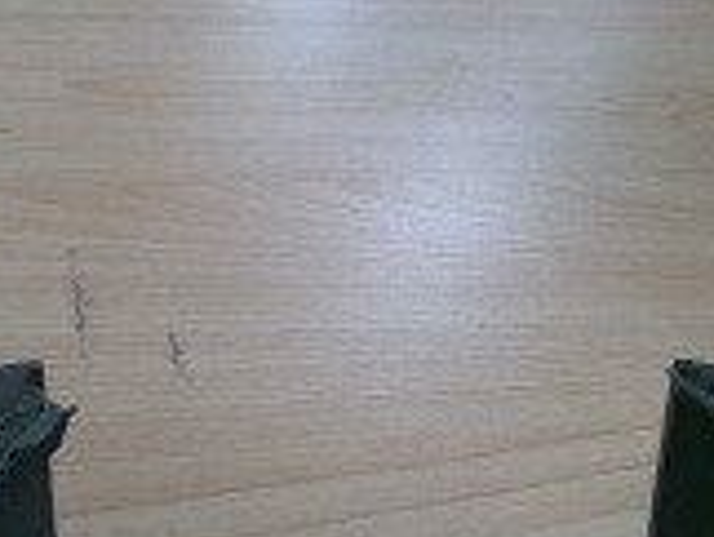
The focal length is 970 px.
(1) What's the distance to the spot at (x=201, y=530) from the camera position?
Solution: 18.5 cm
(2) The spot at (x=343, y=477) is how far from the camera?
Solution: 20.5 cm
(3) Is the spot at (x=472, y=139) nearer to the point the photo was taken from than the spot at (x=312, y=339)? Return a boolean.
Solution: false
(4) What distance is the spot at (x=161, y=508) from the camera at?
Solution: 18.7 cm
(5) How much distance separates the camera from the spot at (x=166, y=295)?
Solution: 23.6 cm
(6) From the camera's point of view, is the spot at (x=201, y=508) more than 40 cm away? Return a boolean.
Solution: false
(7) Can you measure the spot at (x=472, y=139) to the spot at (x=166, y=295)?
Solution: 13.5 cm
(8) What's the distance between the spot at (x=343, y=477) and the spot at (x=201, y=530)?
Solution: 3.5 cm
